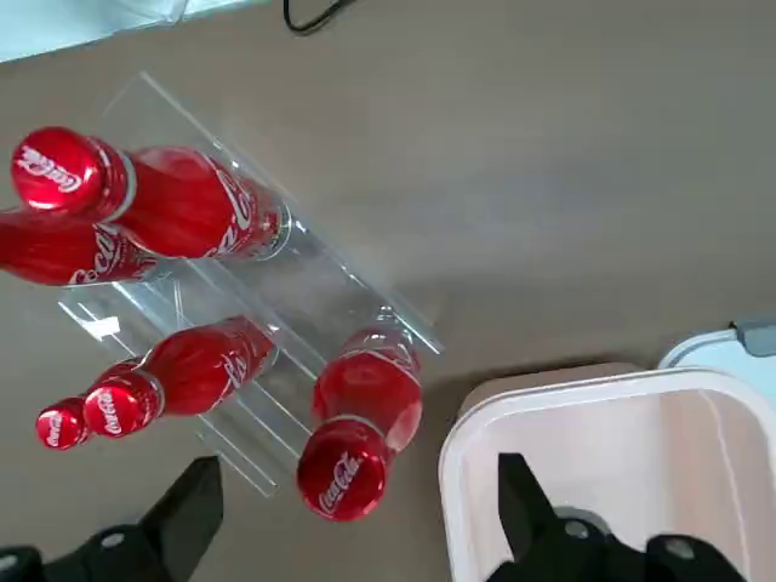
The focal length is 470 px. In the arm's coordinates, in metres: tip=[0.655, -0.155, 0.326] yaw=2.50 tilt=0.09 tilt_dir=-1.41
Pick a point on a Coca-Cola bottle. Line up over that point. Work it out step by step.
Coca-Cola bottle: at (360, 424)
Where the gripper would land: (363, 457)
Offset right in the image ≈ -0.001 m
Offset up in the image ≈ 0.011 m
Image right, in the arm's axes = (cos(yaw), sin(yaw)) = (cos(2.50), sin(2.50)) = (-0.801, 0.598)
Image up, in the arm's axes = (-sin(yaw), cos(yaw)) = (-0.598, -0.801)
Move = offset right × image right + offset up × image up = -0.001 × (-0.801, 0.598) + 0.011 × (-0.598, -0.801) = (-0.006, -0.009) m
New position = tip + move = (0.655, -0.155) + (-0.006, -0.009) = (0.649, -0.164) m
Length of the move = √((-0.006)² + (-0.009)²) = 0.011 m
Already lined up (within 0.02 m)? 0.011 < 0.02, so yes
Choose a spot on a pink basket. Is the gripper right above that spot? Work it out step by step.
Pink basket: at (606, 486)
Where the gripper would land: (363, 457)
Offset right in the image ≈ 0.201 m
Offset up in the image ≈ -0.158 m
Image right, in the arm's axes = (cos(yaw), sin(yaw)) = (cos(2.50), sin(2.50)) = (-0.801, 0.598)
Image up, in the arm's axes = (-sin(yaw), cos(yaw)) = (-0.598, -0.801)
Move = offset right × image right + offset up × image up = 0.201 × (-0.801, 0.598) + (-0.158) × (-0.598, -0.801) = (-0.067, 0.247) m
New position = tip + move = (0.655, -0.155) + (-0.067, 0.247) = (0.588, 0.092) m
Length of the move = √((-0.067)² + 0.247²) = 0.256 m
Lined up (within 0.02 m)? 0.256 ≥ 0.02, so no
